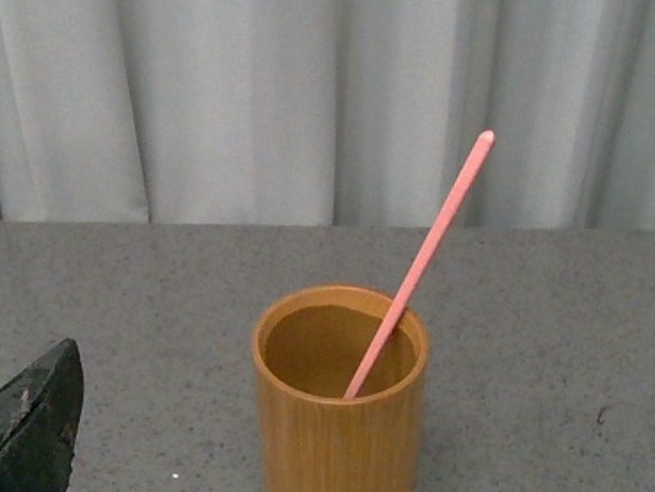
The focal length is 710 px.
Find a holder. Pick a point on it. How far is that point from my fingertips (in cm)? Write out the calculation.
Where the fingertips would meet: at (356, 359), depth ≈ 10.0 cm
Holder: at (341, 427), depth ≈ 30.6 cm
Ahead = object depth - fingertip depth = 30.6 - 10.0 = 20.6 cm
Right of the fingertips ≈ 1.0 cm
Down from the fingertips ≈ 7.6 cm
Total distance = √(ahead² + right² + down²) = √(20.6² + 1.0² + 7.6²) = 22.0 cm
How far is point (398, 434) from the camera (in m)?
0.321
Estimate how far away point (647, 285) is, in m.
0.576
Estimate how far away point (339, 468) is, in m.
0.319
